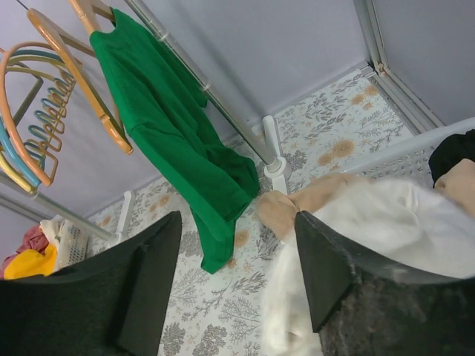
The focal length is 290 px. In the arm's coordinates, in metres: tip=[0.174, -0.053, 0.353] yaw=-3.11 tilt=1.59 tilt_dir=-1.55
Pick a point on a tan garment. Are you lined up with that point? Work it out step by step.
Tan garment: at (456, 185)
Spot straight below the gripper: (381, 347)
Gap right in the image ≈ 0.142 m
Gap up in the image ≈ 0.119 m
Image right, in the arm's axes = (cos(yaw), sin(yaw)) = (cos(-3.11), sin(-3.11)) = (-1.000, -0.032)
Image up, in the arm's axes = (-sin(yaw), cos(yaw)) = (0.032, -1.000)
Move = gap right × image right + gap up × image up = 0.142 × (-1.000, -0.032) + 0.119 × (0.032, -1.000) = (-0.138, -0.124) m
Goal = tip + move = (0.174, -0.053) + (-0.138, -0.124) = (0.036, -0.177) m
Length of the move = √((-0.138)² + (-0.124)²) = 0.186 m
Lined up (within 0.02 m)? 0.186 ≥ 0.02, so no
